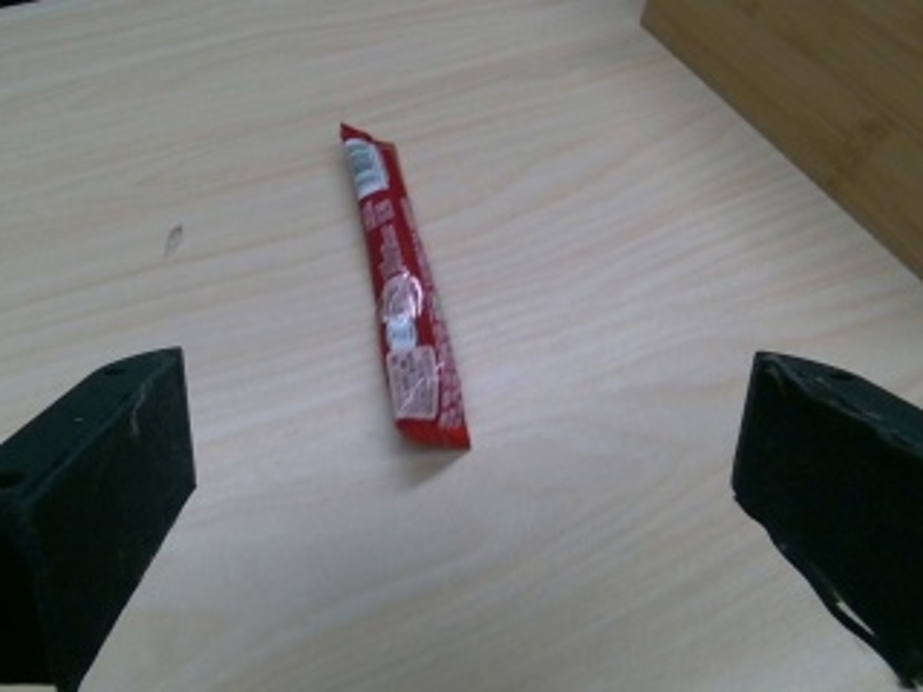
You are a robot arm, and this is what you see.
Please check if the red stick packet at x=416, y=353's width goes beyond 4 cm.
no

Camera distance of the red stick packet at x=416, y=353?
19.8 cm

